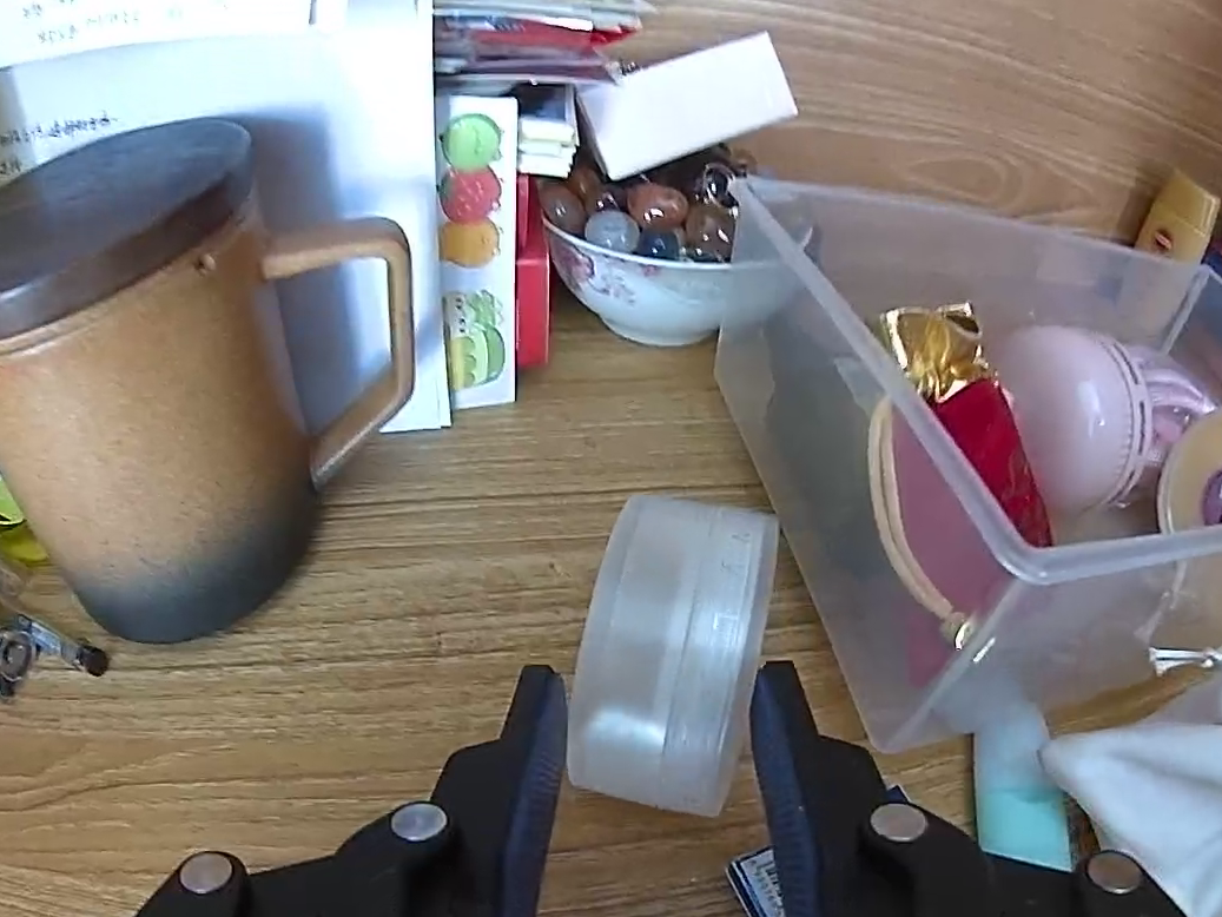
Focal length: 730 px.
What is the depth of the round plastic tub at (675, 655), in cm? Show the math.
Real size ≈ 2.9 cm
Opposite edges: (582, 639), (758, 667)
Size in pixels = sqrt((758 - 582)^2 + (667 - 639)^2) = 178 px
Distance from the camera = focal length * real size / size in pixels = 730 * 2.9 / 178 = 11.9 cm
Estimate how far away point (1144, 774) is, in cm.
13.4
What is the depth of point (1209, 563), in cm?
12.2
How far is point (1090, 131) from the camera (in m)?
0.318
